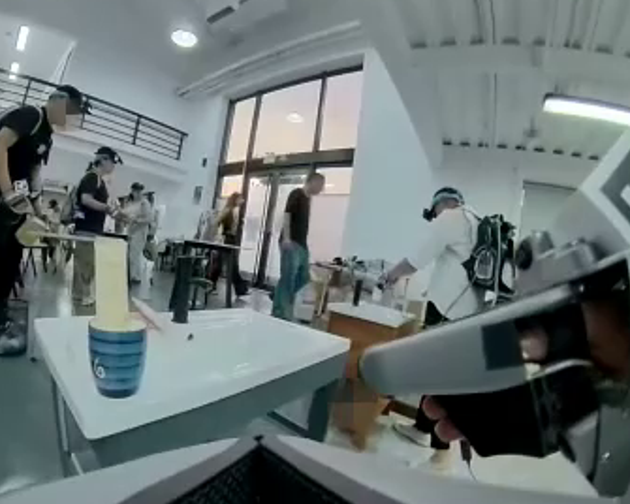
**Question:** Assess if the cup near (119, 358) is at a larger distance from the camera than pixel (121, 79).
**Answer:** nope

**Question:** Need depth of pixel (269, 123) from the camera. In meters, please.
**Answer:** 5.736 meters.

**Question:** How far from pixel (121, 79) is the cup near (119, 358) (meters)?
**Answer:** About 7.049 meters, straight-line.

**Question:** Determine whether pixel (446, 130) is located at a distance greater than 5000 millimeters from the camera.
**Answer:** nope

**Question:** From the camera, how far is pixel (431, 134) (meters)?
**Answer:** Depth: 3.264 meters.

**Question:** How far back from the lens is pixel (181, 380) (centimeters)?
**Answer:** Pixel (181, 380) sits about 36.0 centimeters away.

